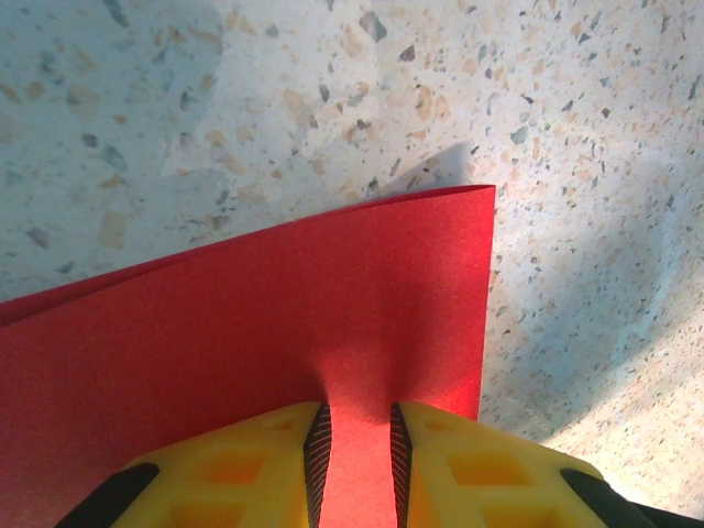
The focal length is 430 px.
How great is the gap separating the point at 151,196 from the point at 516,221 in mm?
76

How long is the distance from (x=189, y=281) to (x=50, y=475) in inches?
1.54

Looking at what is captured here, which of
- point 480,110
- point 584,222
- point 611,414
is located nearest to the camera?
point 480,110

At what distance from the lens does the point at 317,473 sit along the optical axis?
8.0cm

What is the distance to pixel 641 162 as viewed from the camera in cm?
11.3

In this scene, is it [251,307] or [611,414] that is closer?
[251,307]

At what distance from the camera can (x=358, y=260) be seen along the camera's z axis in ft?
0.256

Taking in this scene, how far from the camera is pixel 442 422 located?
7.7cm

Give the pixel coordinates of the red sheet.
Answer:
(274, 307)

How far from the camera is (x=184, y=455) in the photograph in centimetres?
6.6

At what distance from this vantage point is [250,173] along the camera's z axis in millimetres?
66

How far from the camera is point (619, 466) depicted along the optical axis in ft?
0.636

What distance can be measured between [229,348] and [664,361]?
0.180 m

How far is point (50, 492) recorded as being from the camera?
6.9cm

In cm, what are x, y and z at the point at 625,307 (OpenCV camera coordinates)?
(8.9, 1.4, 13.9)

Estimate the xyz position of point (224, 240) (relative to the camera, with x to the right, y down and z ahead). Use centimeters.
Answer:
(-2.0, -0.4, 6.8)

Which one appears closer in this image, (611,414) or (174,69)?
(174,69)

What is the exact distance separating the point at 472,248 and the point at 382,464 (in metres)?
0.058
